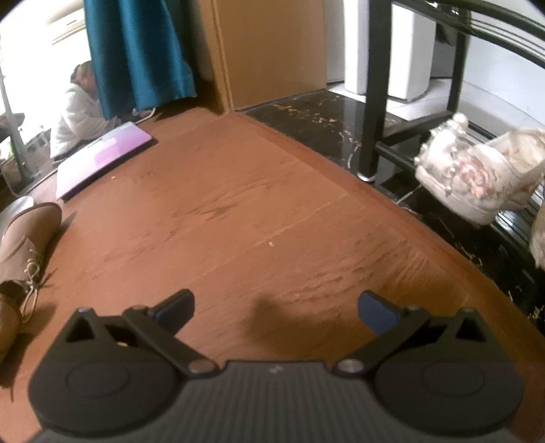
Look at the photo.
<question>Looking at this photo, what's the depth of point column 447, row 243? Tell me briefly.</question>
<answer>Estimated at 25.1 centimeters.</answer>
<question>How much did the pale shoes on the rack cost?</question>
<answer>Can't tell from the photo.</answer>
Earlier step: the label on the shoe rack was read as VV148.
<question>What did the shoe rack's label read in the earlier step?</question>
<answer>The label was read as VV148.</answer>
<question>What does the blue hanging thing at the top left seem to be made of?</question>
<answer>It seems to be made of fabric.</answer>
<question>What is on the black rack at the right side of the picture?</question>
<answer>There are pale shoes on the rack.</answer>
<question>i need the depth for point column 158, row 173
Tell me briefly.</question>
<answer>It's roughly 40.9 centimeters from the lens.</answer>
<question>camera to the rack post located at column 375, row 85 distance pls
Answer in a sentence.</question>
<answer>The camera is 24.3 centimeters from the rack post located at column 375, row 85.</answer>
<question>Need the camera-distance difference: the teal curtain located at column 136, row 51 minus point column 254, row 319. Tell me briefly.</question>
<answer>Just about 22.7 centimeters.</answer>
